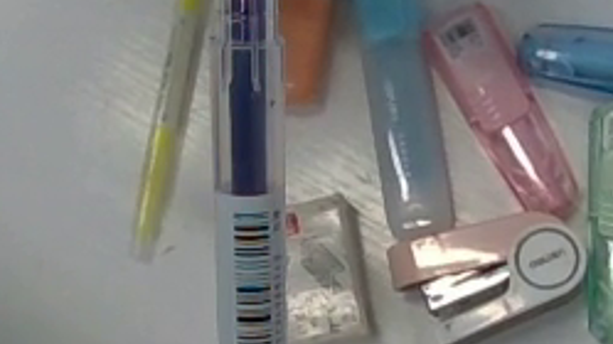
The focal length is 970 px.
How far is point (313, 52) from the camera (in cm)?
36.5
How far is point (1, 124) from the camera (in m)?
0.41
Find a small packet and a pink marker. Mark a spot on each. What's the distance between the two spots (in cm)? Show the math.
Small packet: at (328, 276), depth ≈ 35.3 cm
Pink marker: at (500, 109), depth ≈ 34.6 cm
Offset across the image ≈ 8.6 cm
Depth offset = 35.3 - 34.6 = 0.7 cm
Distance = √(offset across the image² + depth offset²) = √(8.6² + 0.7²) = 8.6 cm
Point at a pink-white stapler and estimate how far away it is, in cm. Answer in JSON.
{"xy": [491, 261], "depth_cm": 33.0}
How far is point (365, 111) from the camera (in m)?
0.37
